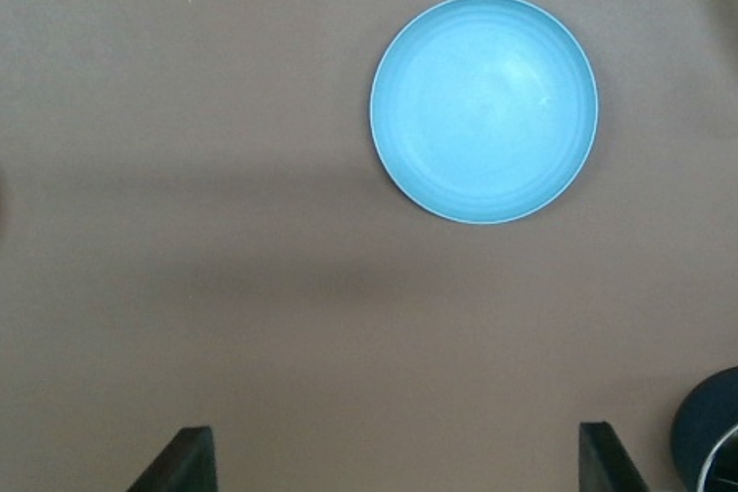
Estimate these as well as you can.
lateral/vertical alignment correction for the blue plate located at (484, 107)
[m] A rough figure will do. Slide 0.05 meters right and 0.10 meters up.
